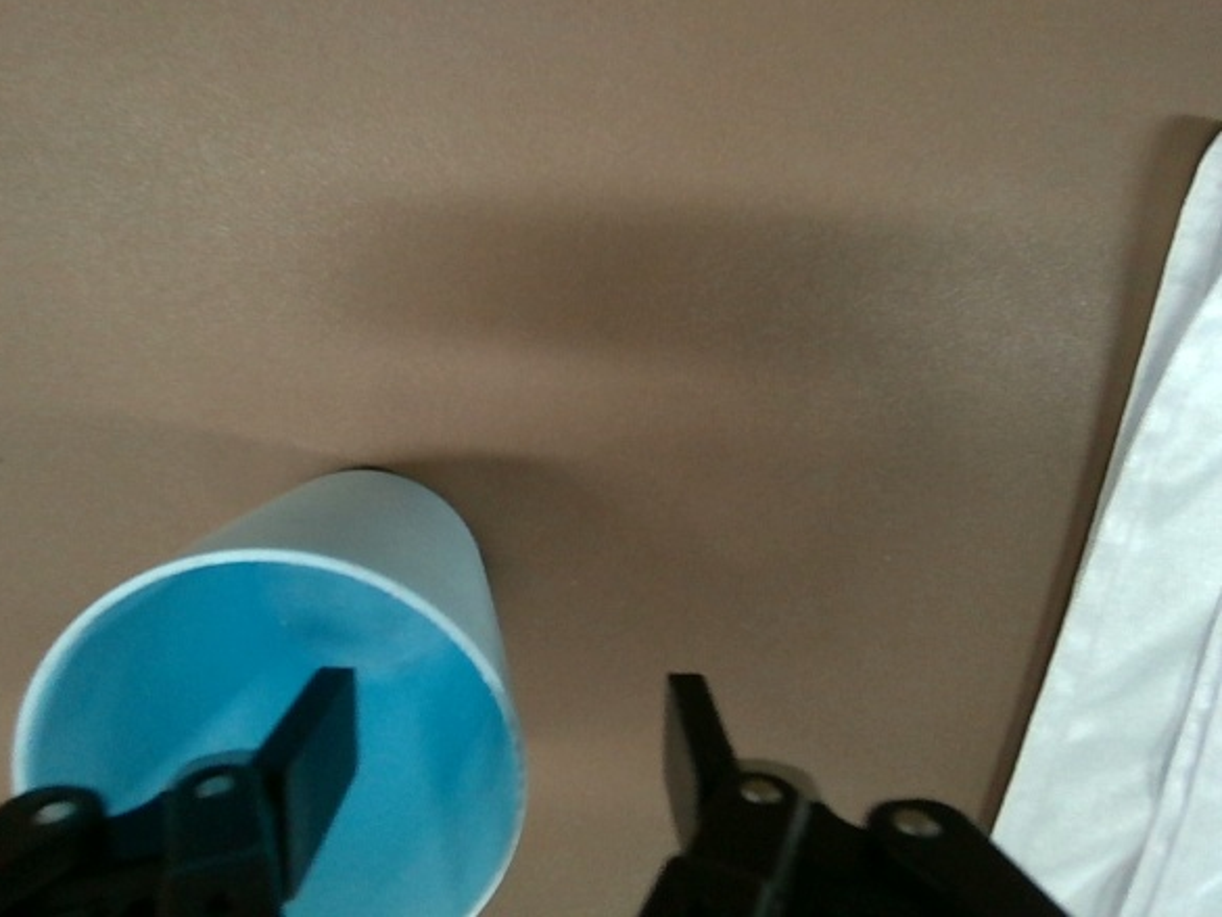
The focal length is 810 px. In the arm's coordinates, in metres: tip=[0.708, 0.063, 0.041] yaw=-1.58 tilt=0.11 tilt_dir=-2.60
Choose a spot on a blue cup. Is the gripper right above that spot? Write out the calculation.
Blue cup: pixel (356, 573)
Where the gripper would land: (509, 730)
Gap right in the image ≈ -0.019 m
Gap up in the image ≈ 0.050 m
Image right, in the arm's axes = (cos(yaw), sin(yaw)) = (cos(-1.58), sin(-1.58)) = (-0.009, -1.000)
Image up, in the arm's axes = (-sin(yaw), cos(yaw)) = (1.000, -0.009)
Move = gap right × image right + gap up × image up = -0.019 × (-0.009, -1.000) + 0.050 × (1.000, -0.009) = (0.050, 0.019) m
Target = tip + move = (0.708, 0.063) + (0.050, 0.019) = (0.758, 0.082) m
Length of the move = √(0.050² + 0.019²) = 0.053 m
Lined up (within 0.02 m)? 0.053 ≥ 0.02, so no
